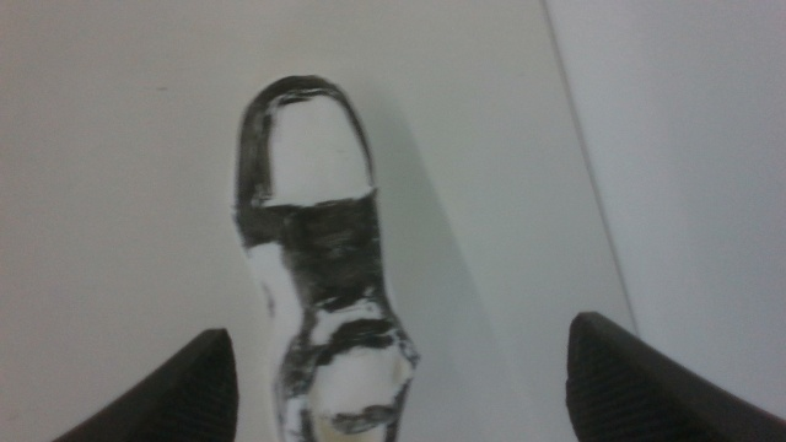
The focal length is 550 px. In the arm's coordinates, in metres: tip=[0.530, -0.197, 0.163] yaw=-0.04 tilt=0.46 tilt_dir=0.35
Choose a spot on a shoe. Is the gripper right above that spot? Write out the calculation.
Shoe: at (322, 270)
Going straight down, the gripper lands at: (311, 267)
Gap right in the picture ≈ 0.004 m
Gap up in the picture ≈ -0.001 m
Picture right, in the arm's axes = (cos(yaw), sin(yaw)) = (cos(-0.04), sin(-0.04)) = (0.999, -0.040)
Picture up, in the arm's axes = (-sin(yaw), cos(yaw)) = (0.040, 0.999)
Move = gap right × picture right + gap up × picture up = 0.004 × (0.999, -0.040) + (-0.001) × (0.040, 0.999) = (0.004, -0.001) m
Target = tip + move = (0.530, -0.197) + (0.004, -0.001) = (0.534, -0.198) m
Length of the move = √(0.004² + (-0.001)²) = 0.004 m
Lined up (within 0.02 m)? 0.004 < 0.02, so yes
